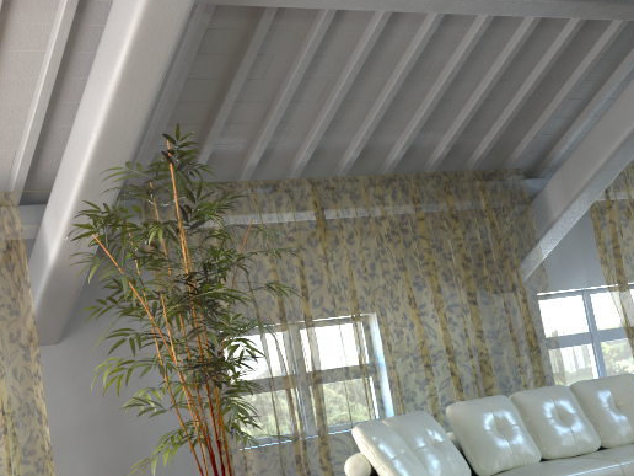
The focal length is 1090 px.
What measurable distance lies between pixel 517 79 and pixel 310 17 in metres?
2.15

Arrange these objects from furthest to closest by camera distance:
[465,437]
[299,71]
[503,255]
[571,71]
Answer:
[503,255], [571,71], [299,71], [465,437]

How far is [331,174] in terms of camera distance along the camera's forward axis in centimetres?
843

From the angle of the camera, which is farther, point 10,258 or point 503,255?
point 503,255

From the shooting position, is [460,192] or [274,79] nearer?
[274,79]

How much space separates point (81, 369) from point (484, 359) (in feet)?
31.8

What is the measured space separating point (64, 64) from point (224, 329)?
1.91 m

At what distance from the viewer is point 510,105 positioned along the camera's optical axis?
8.64 metres

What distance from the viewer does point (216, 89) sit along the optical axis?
23.3ft

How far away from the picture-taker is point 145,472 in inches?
308

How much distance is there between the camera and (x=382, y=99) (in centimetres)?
786

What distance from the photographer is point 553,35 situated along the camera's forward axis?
817cm

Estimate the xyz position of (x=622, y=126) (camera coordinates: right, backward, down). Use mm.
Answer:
(2305, -8627, -841)

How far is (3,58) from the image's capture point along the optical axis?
6146 millimetres

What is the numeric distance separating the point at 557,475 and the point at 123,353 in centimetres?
355

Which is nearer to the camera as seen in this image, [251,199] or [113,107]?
[113,107]

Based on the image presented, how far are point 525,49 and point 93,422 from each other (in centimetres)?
413

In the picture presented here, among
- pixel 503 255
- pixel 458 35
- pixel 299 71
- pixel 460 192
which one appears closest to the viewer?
pixel 299 71

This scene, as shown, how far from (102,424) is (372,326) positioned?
507 centimetres

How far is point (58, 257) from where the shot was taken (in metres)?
6.87

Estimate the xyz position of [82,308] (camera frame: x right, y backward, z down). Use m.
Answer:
(-1.71, -7.85, 0.51)

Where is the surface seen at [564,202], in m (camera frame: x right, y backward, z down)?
(2.00, -9.15, -0.28)

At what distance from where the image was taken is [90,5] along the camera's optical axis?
241 inches
